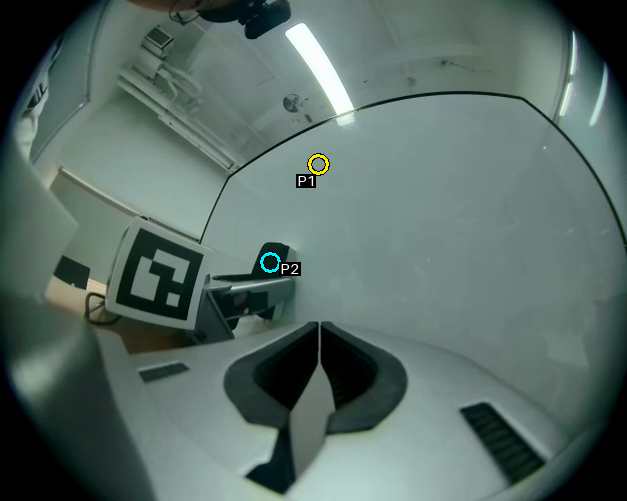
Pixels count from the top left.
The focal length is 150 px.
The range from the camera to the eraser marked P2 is 0.208 m.
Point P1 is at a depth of 0.290 m.
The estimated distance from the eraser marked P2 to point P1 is 0.228 m.
